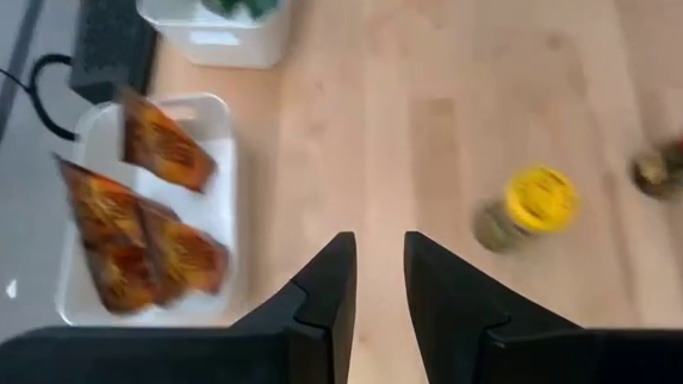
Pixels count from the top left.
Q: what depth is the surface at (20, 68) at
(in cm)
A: 149.5 centimetres
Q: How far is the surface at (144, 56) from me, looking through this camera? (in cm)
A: 44.3 centimetres
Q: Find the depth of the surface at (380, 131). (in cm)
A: 41.1 centimetres
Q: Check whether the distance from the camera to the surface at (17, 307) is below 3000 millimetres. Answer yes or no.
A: Yes
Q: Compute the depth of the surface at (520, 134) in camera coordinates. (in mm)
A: 397 millimetres
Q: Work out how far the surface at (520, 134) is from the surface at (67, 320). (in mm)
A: 440 millimetres
